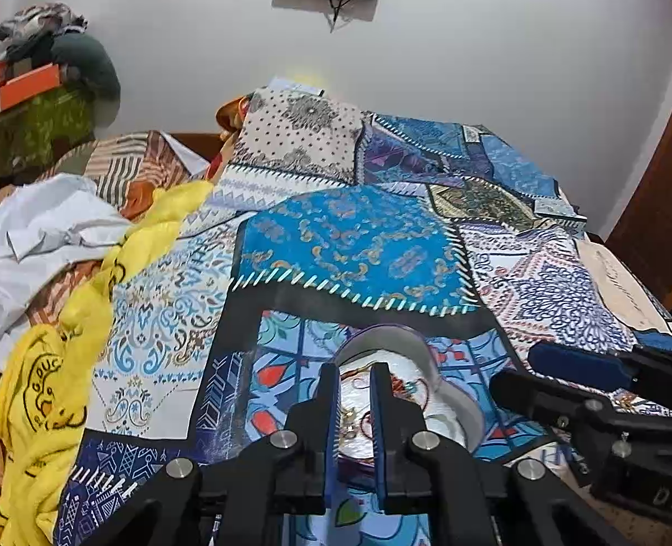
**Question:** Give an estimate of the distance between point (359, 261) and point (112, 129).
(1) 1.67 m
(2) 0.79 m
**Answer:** (1)

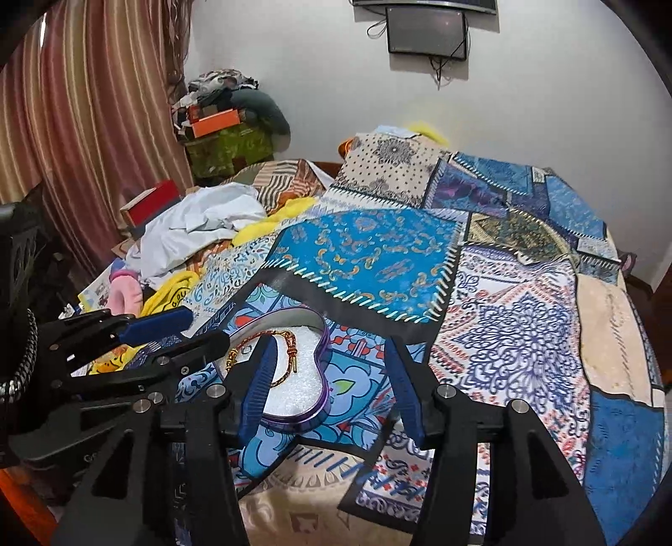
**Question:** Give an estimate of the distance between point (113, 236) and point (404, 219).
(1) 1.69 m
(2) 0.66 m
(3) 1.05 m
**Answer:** (1)

